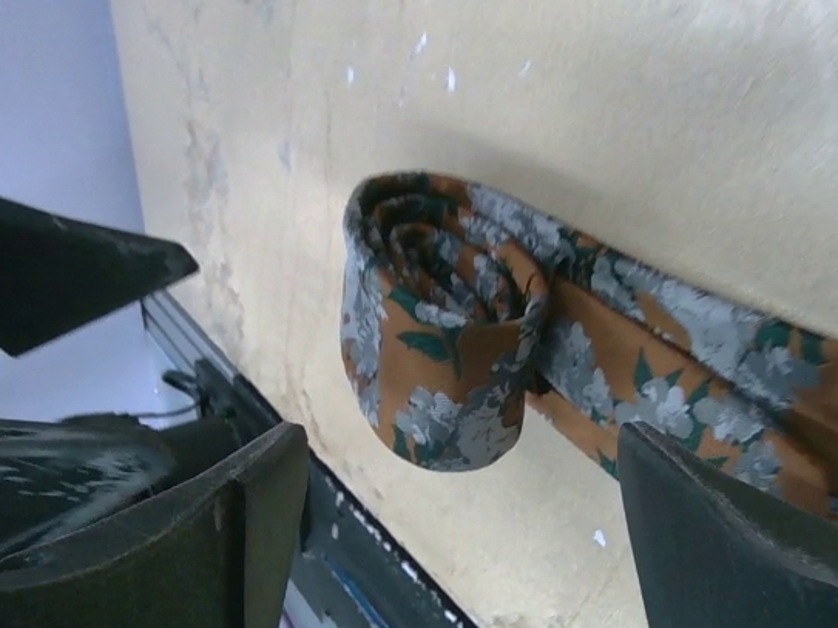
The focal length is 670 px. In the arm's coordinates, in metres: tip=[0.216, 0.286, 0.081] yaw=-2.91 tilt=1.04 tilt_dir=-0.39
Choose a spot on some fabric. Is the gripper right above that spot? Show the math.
Fabric: pixel (522, 343)
Going straight down, the gripper lands at: (642, 375)
Gap right in the picture ≈ -0.018 m
Gap up in the picture ≈ 0.009 m
Picture right, in the arm's axes = (cos(yaw), sin(yaw)) = (cos(-2.91), sin(-2.91)) = (-0.973, -0.230)
Picture up, in the arm's axes = (-sin(yaw), cos(yaw)) = (0.230, -0.973)
Move = gap right × picture right + gap up × picture up = -0.018 × (-0.973, -0.230) + 0.009 × (0.230, -0.973) = (0.020, -0.005) m
Target = tip + move = (0.216, 0.286) + (0.020, -0.005) = (0.236, 0.281) m
Distance to move = √(0.020² + (-0.005)²) = 0.021 m
Lined up (within 0.02 m)? 0.021 ≥ 0.02, so no
